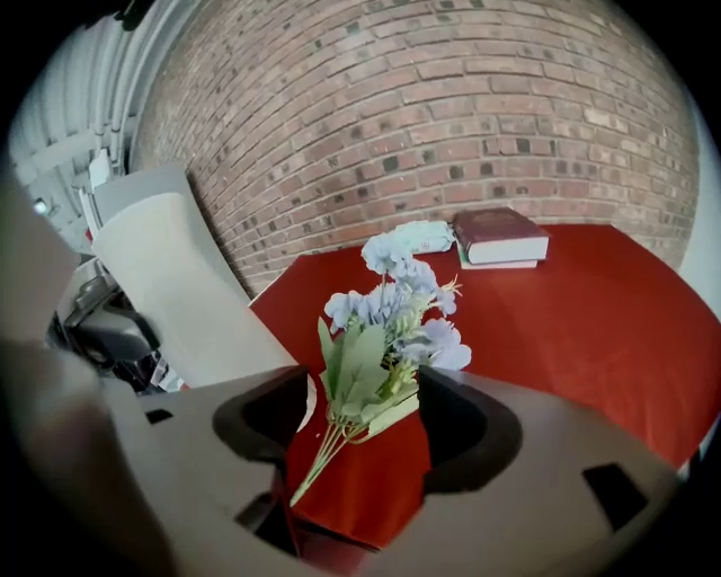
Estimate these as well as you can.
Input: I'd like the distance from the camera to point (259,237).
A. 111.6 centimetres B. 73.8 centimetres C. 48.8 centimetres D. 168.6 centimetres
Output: B
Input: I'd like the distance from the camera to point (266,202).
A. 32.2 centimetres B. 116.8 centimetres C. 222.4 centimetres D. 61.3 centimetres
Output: D
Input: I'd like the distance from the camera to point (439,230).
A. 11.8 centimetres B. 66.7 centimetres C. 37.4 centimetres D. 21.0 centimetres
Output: C
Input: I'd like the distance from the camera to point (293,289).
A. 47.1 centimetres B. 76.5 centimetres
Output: A
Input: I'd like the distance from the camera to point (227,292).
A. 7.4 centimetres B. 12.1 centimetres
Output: B
